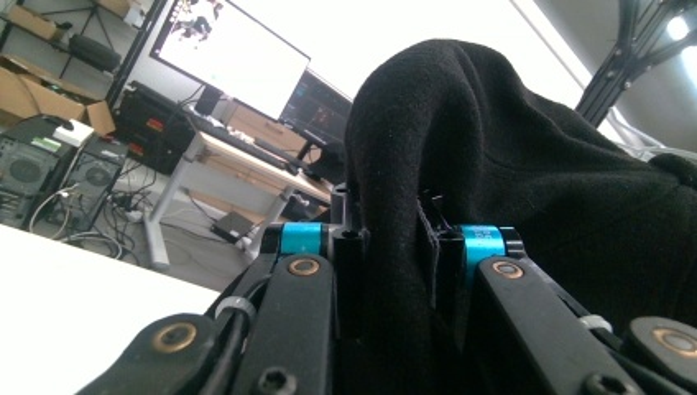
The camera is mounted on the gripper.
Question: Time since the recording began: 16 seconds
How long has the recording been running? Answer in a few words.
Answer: 16 seconds

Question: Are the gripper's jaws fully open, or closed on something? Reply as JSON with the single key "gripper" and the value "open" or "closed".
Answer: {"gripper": "closed"}

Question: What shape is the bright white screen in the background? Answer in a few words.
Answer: Rectangular

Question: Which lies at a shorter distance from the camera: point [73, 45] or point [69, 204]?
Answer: point [69, 204]

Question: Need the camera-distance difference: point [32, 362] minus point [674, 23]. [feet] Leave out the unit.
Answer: -3.4

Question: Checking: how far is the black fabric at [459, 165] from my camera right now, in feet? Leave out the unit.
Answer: 0.4

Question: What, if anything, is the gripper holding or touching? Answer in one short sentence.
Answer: The gripper is holding a fold of black fabric.

